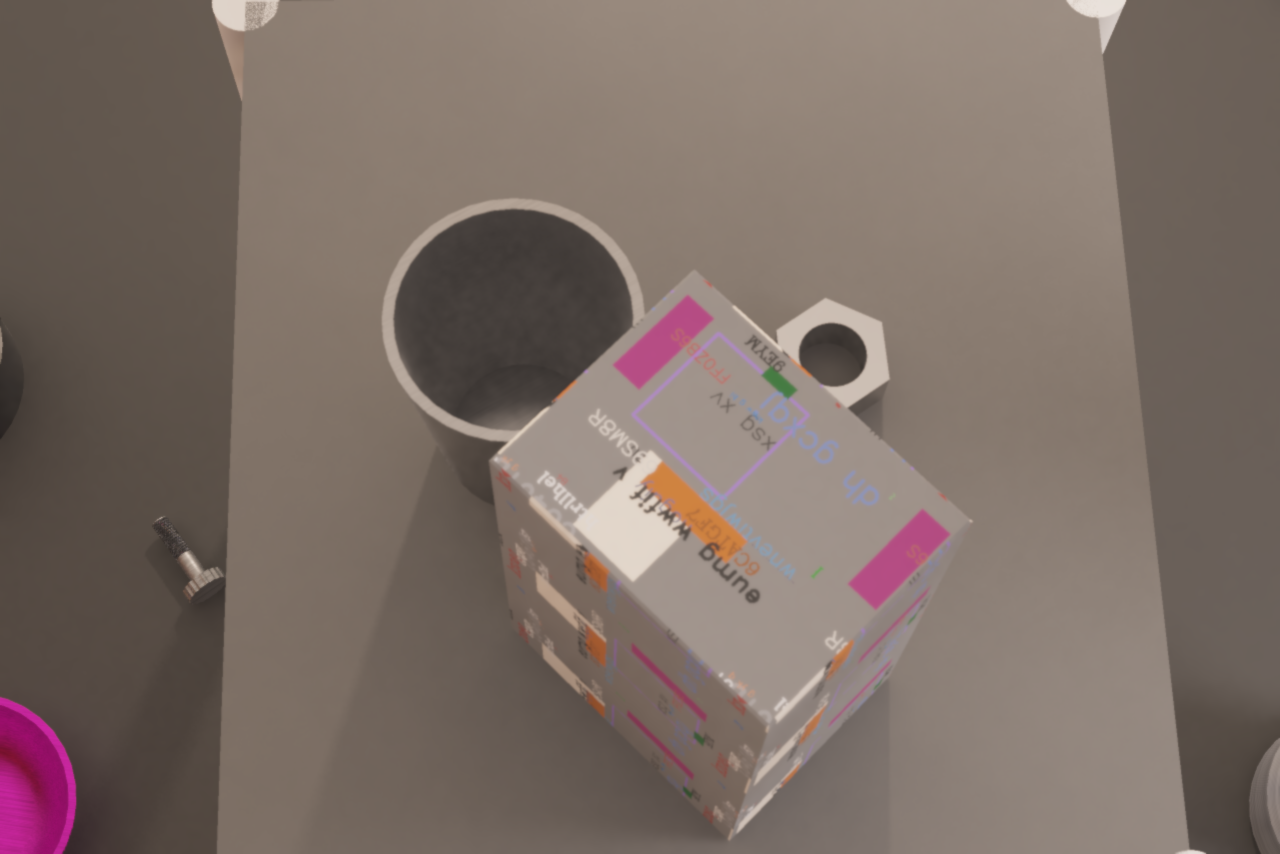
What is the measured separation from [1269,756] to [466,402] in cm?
43.9

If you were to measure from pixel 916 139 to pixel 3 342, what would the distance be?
45.3cm

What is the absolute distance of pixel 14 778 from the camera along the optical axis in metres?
0.953

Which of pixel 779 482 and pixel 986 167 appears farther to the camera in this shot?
pixel 986 167

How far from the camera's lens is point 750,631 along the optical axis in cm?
50.7

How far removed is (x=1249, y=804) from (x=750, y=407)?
51.9 centimetres

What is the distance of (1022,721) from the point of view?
660mm

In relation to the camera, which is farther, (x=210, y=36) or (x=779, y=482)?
(x=210, y=36)

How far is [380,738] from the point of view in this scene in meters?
0.655

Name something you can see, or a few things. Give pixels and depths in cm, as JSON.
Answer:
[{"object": "nut", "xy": [848, 336], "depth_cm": 68.8}, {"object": "box", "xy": [715, 550], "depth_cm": 51.3}]

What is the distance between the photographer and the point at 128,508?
99.7 centimetres

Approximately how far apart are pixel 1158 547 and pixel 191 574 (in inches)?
16.72

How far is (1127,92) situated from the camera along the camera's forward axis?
1.076m

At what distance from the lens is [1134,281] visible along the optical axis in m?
1.043

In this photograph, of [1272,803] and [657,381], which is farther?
[1272,803]

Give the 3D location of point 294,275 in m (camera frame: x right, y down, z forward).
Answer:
(-0.108, -0.047, 0.703)

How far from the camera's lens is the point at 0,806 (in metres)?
0.949

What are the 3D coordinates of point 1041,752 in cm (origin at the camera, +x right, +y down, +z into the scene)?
(11.7, 9.5, 65.7)
